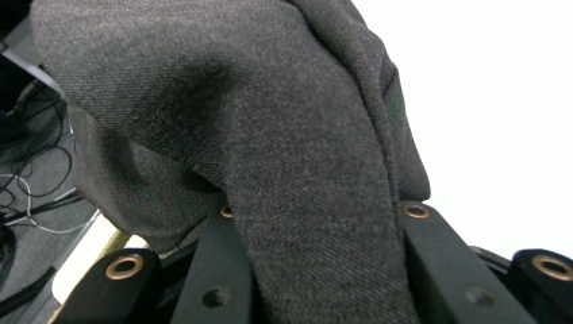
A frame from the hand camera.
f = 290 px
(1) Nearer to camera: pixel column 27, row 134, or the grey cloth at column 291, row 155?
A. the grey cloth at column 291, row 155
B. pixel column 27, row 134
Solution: A
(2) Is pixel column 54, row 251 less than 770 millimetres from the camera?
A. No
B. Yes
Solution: A
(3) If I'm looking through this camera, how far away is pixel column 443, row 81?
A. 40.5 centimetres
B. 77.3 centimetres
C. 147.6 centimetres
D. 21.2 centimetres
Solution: A
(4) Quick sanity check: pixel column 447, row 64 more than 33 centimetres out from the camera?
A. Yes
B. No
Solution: A
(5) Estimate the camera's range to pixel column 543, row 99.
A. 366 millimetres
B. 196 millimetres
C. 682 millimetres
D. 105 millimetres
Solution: A
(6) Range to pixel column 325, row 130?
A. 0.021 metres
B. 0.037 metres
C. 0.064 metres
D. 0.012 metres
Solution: C
